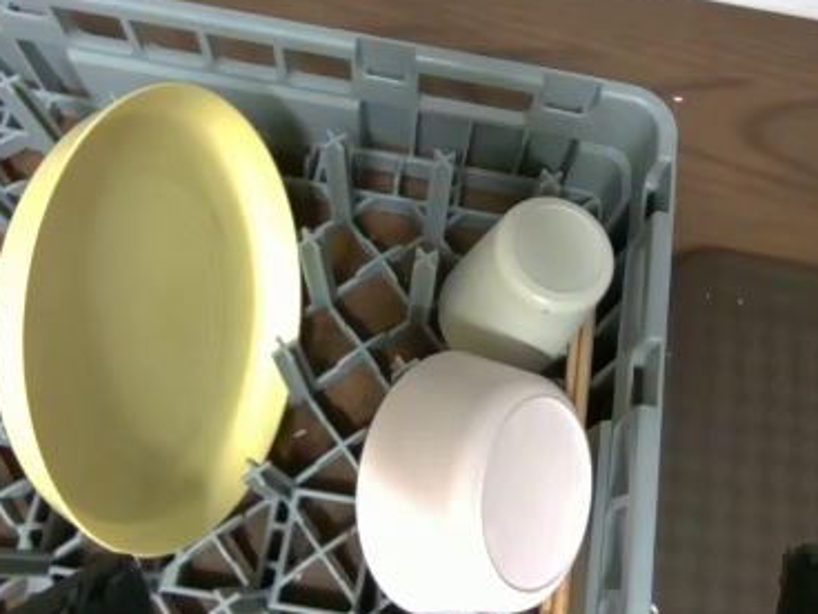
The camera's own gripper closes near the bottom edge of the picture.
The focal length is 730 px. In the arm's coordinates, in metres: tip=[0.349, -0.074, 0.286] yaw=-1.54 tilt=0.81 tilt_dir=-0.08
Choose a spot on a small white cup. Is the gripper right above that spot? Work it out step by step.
Small white cup: at (474, 468)
Where the gripper would land: (390, 592)
Error right in the picture ~ 0.028 m
Error up in the picture ~ 0.044 m
Picture right, in the arm's axes = (cos(yaw), sin(yaw)) = (cos(-1.54), sin(-1.54)) = (0.031, -1.000)
Picture up, in the arm's axes = (-sin(yaw), cos(yaw)) = (1.000, 0.031)
Move = error right * picture right + error up * picture up = 0.028 * (0.031, -1.000) + 0.044 * (1.000, 0.031) = (0.045, -0.027) m
New position = tip + move = (0.349, -0.074) + (0.045, -0.027) = (0.394, -0.101) m
Distance to move = sqrt(0.045**2 + (-0.027)**2) = 0.052 m
Lined up (within 0.02 m)? 0.052 >= 0.02, so no
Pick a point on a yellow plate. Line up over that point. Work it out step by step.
Yellow plate: at (147, 265)
Where the gripper would land: (390, 592)
Error right in the picture ~ -0.104 m
Error up in the picture ~ 0.123 m
Picture right, in the arm's axes = (cos(yaw), sin(yaw)) = (cos(-1.54), sin(-1.54)) = (0.031, -1.000)
Picture up, in the arm's axes = (-sin(yaw), cos(yaw)) = (1.000, 0.031)
Move = error right * picture right + error up * picture up = -0.104 * (0.031, -1.000) + 0.123 * (1.000, 0.031) = (0.120, 0.108) m
New position = tip + move = (0.349, -0.074) + (0.120, 0.108) = (0.469, 0.034) m
Distance to move = sqrt(0.120**2 + 0.108**2) = 0.161 m
Already lined up (within 0.02 m)? 0.161 >= 0.02, so no
